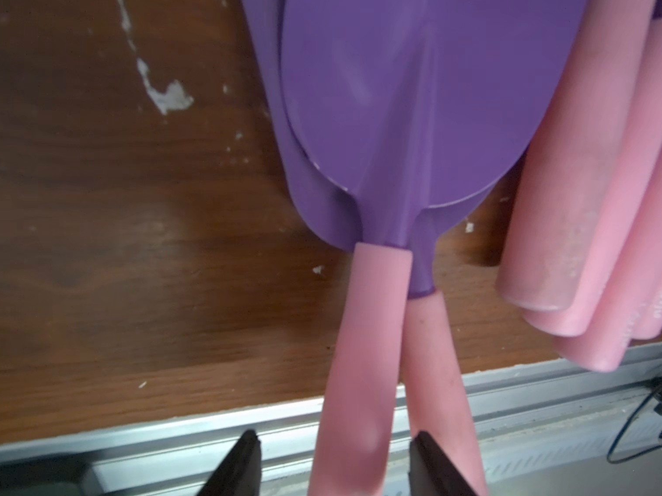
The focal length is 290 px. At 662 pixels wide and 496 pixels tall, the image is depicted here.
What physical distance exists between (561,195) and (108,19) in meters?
0.132

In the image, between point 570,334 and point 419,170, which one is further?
point 570,334

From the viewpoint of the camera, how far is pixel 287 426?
0.147 m

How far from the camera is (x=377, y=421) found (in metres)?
0.075

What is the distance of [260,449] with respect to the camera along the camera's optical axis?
3.41 inches

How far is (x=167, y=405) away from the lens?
4.72 inches

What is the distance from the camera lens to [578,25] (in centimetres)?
7.9

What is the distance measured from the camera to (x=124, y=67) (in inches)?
2.79

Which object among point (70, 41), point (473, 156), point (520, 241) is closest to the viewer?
point (70, 41)

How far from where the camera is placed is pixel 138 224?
0.283 feet

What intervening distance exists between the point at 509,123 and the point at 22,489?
0.705ft

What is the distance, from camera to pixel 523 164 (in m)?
0.114

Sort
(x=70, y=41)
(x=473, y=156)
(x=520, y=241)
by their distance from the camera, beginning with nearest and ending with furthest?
1. (x=70, y=41)
2. (x=473, y=156)
3. (x=520, y=241)

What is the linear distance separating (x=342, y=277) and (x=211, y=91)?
0.232 feet

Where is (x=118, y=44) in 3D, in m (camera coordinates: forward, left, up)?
(0.069, 0.048, 0.043)

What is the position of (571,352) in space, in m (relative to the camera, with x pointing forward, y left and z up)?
(0.138, -0.115, -0.047)

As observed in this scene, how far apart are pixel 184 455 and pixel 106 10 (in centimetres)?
15.9

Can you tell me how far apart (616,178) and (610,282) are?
45mm

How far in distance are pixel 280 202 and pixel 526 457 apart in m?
0.300

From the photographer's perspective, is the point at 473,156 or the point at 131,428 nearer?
the point at 473,156

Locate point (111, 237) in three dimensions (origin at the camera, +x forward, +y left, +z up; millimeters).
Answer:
(86, 64, 3)

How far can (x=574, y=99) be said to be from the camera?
0.295ft
